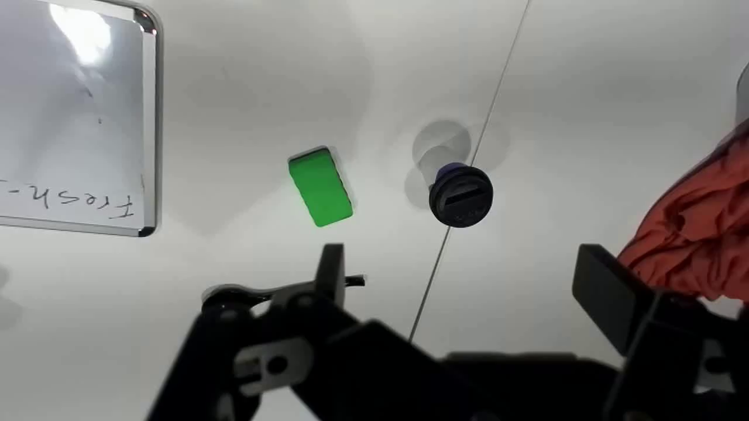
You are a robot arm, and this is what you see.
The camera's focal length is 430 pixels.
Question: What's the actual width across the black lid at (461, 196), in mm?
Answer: 79 millimetres

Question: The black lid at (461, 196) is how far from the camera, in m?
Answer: 0.503 metres

